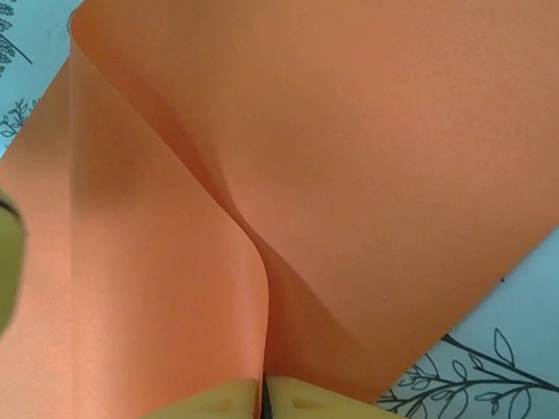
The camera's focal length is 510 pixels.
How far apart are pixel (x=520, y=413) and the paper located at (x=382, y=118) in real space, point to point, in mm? 53 mm
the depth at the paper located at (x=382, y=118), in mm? 89 mm
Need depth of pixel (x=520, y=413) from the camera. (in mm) 82 mm
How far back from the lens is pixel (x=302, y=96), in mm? 94 mm
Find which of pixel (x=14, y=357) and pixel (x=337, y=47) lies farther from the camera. pixel (x=14, y=357)
